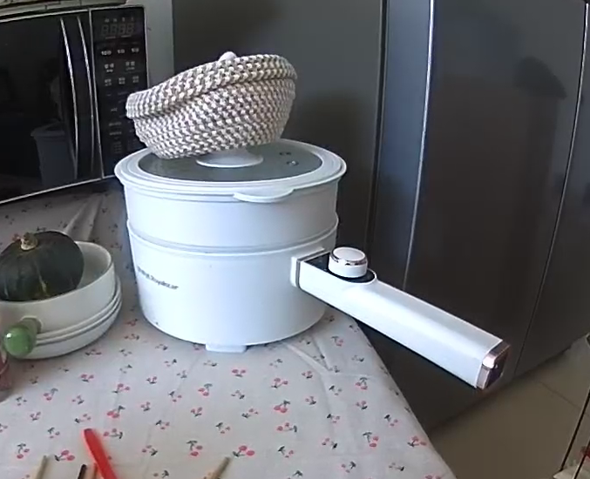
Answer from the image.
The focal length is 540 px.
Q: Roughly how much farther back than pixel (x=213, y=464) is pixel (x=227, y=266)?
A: 99 mm
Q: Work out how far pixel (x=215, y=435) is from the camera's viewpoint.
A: 424 mm
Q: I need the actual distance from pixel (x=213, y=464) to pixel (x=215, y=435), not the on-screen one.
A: 35 mm
